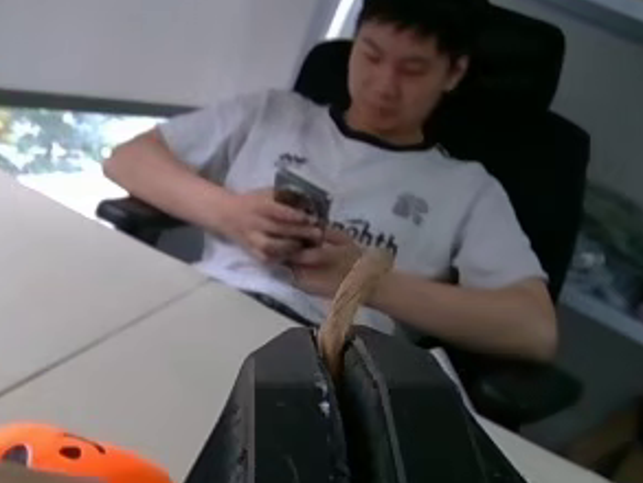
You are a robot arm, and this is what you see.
closest to lens, the person at (352, 192) or the spot at (5, 396)	The spot at (5, 396).
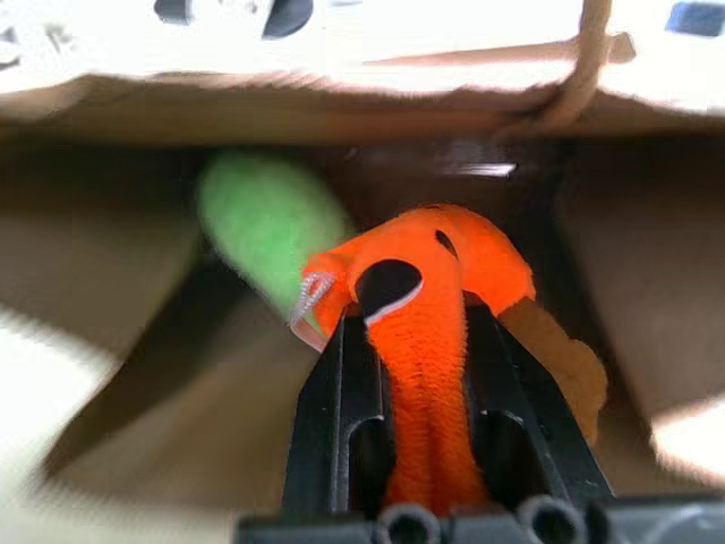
closest to lens, the spot at (492, 239) or the spot at (298, 404)	The spot at (298, 404).
